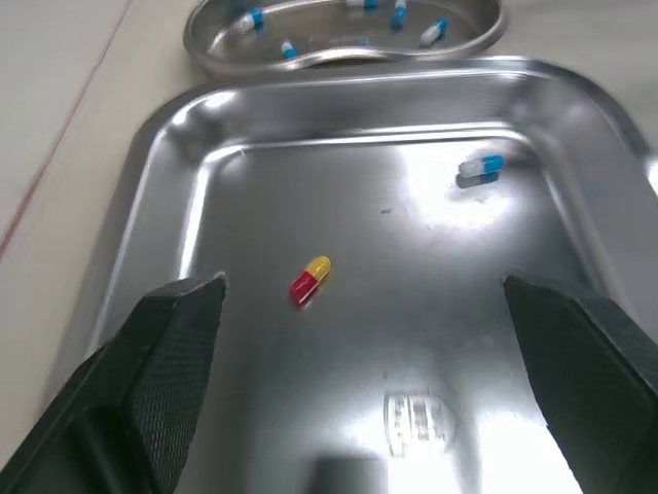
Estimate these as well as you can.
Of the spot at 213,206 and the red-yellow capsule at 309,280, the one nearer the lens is the red-yellow capsule at 309,280.
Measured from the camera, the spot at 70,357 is 12.3 cm away.
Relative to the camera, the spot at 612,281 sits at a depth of 14.3 cm.
